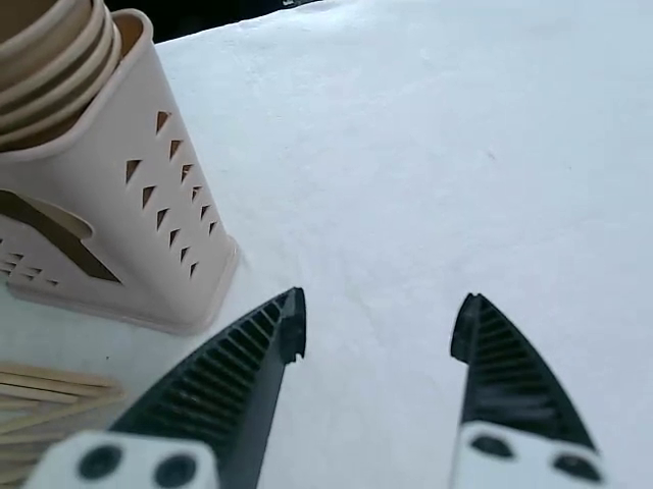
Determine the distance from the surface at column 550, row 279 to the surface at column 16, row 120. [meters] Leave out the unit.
0.281
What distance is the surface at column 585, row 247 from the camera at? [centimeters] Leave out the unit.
30.0
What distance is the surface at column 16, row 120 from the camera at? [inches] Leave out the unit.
5.3
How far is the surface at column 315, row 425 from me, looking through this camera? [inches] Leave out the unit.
9.7
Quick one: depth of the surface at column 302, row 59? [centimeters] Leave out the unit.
41.5
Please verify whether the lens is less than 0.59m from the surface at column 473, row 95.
yes
